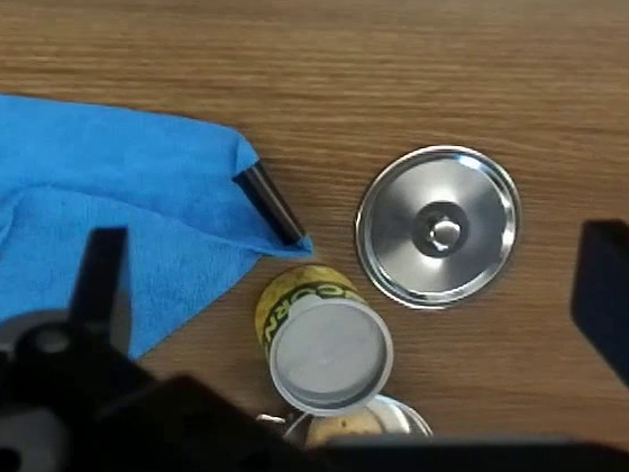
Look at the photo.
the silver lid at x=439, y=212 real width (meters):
0.10
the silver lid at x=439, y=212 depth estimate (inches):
19
